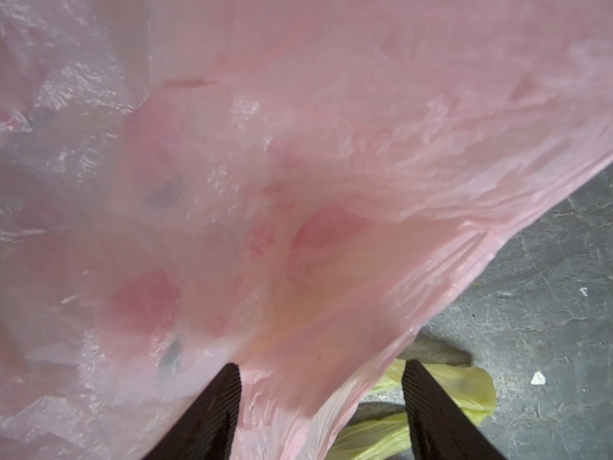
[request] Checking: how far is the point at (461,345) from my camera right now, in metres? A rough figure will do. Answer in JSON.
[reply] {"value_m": 0.16}
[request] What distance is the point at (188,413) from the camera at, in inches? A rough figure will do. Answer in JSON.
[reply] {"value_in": 3}
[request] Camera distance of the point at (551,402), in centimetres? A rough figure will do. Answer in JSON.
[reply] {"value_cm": 16}
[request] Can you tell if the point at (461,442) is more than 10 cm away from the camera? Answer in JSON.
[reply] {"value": false}
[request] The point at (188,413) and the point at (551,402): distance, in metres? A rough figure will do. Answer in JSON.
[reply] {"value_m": 0.21}
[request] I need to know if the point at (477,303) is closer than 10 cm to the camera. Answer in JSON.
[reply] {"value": false}
